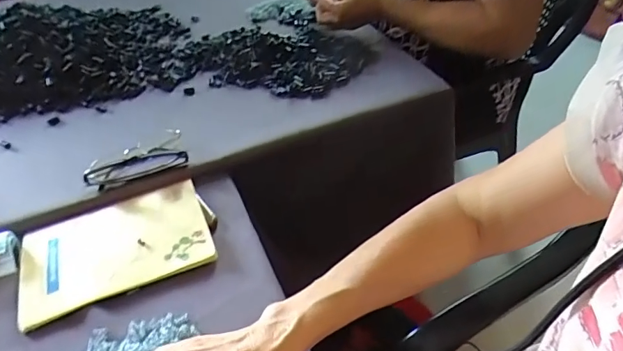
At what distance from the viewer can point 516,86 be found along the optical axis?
0.898 m

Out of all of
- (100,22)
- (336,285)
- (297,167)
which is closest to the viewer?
(336,285)

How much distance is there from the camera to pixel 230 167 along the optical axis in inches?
24.49

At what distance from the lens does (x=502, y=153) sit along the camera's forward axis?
102.6cm

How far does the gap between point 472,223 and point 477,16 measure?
48.4 centimetres

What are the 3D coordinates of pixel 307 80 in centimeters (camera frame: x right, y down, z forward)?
(-0.6, -15.4, 72.3)

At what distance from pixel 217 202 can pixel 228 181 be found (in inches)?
1.53

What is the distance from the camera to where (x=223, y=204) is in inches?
22.26

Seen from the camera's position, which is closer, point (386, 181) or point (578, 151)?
point (578, 151)

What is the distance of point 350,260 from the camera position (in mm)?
397

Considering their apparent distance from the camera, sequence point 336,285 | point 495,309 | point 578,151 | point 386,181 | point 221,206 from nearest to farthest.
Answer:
point 578,151, point 336,285, point 495,309, point 221,206, point 386,181

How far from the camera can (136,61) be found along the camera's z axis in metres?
0.833

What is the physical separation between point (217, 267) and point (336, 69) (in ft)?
1.327

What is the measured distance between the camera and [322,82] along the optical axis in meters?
0.723

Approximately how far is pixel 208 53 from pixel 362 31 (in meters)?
0.295

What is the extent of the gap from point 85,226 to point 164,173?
0.116 m

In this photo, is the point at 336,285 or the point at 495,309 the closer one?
the point at 336,285

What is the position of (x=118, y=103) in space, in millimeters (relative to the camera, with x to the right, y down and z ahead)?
(-320, -119, 732)

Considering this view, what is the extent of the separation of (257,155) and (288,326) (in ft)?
1.033

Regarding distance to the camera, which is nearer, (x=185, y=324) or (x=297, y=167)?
(x=185, y=324)

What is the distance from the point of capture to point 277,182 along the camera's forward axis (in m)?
0.659

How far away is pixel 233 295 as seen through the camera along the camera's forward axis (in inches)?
18.19

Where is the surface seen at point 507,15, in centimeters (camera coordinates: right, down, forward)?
(28.9, -23.7, 66.1)
